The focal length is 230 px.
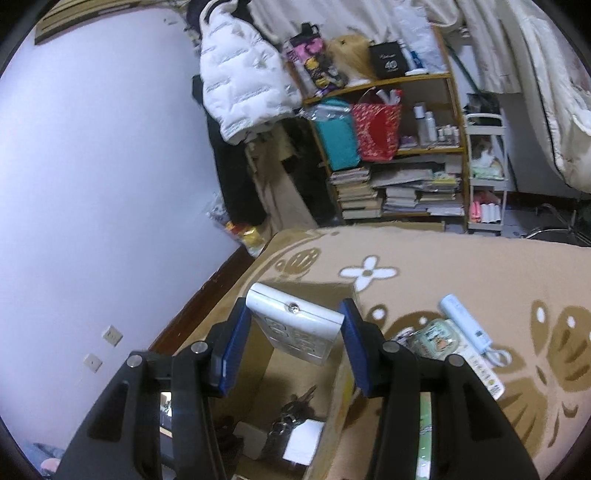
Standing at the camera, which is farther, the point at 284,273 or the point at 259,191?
the point at 259,191

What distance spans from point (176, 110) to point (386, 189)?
46.98 inches

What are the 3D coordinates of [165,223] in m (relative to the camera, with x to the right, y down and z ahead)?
(-0.661, -0.106, 1.019)

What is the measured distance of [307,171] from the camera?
119.8 centimetres

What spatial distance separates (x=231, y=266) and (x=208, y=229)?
10.79 inches

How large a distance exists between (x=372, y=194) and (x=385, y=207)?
10.3cm

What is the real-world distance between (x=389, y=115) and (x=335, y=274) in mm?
693

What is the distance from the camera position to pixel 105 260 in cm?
78.0

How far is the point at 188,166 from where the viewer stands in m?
1.077

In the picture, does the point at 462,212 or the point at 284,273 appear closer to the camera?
the point at 284,273

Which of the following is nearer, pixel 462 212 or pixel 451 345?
pixel 451 345

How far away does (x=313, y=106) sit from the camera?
0.883 meters

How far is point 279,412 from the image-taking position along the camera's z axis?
10.00 inches

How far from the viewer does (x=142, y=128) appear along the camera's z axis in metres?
0.836

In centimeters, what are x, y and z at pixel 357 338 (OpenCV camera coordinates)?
(2.5, 3.8, 8.5)

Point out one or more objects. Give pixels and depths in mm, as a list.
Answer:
- shelf [406, 148]: 861 mm
- power strip [299, 325]: 104 mm
- power bank [465, 321]: 235 mm
- packet [443, 340]: 223 mm

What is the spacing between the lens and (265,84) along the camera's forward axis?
683mm

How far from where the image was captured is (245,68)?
0.653 metres
